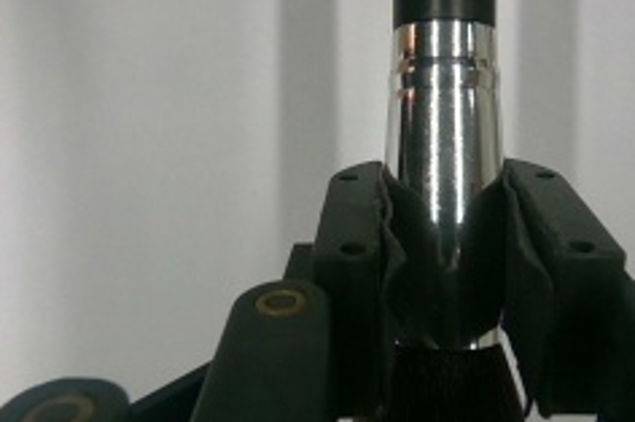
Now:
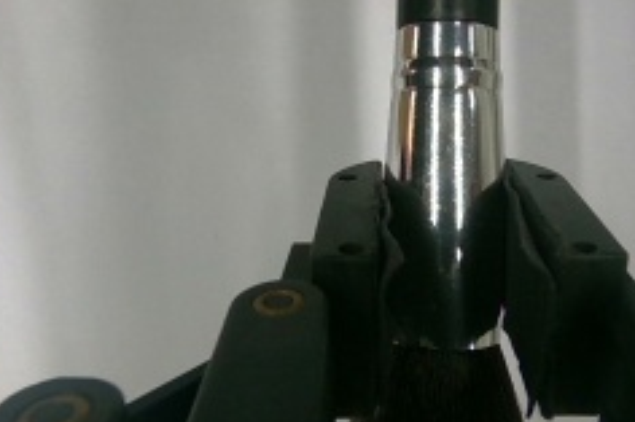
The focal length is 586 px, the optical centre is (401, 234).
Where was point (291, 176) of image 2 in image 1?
[330, 153]
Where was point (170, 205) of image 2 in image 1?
[213, 173]
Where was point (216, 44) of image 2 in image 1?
[269, 25]
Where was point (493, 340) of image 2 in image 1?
on the gripper
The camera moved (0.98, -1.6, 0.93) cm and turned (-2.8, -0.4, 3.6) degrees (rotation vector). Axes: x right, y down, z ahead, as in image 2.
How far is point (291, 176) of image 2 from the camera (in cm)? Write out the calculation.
Match in image 1: (330, 153)
Lens distortion: small
With the camera's turn undone = (330, 153) rotated by (2.8, 0.4, -3.6) degrees = (328, 128)
Disparity in y = 128 - 176 = -48 px
Pixels from centre = 128 - 234 = -106 px
Depth = (focal length × move down - pixels from centre × move ahead) / disparity = (586 × (-1.6) - (-106) × 0.93) / (-48) = (-937.6 - (-98.58)) / (-48) = -839.02 / (-48) = 17.5 cm
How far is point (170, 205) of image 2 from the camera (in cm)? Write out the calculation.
Match in image 1: (213, 173)
Lens distortion: small
With the camera's turn undone = (213, 173) rotated by (2.8, 0.4, -3.6) degrees = (212, 156)
Disparity in y = 156 - 205 = -49 px
Pixels from centre = 156 - 234 = -78 px
Depth = (focal length × move down - pixels from centre × move ahead) / disparity = (586 × (-1.6) - (-78) × 0.93) / (-49) = (-937.6 - (-72.54)) / (-49) = -865.06 / (-49) = 17.7 cm
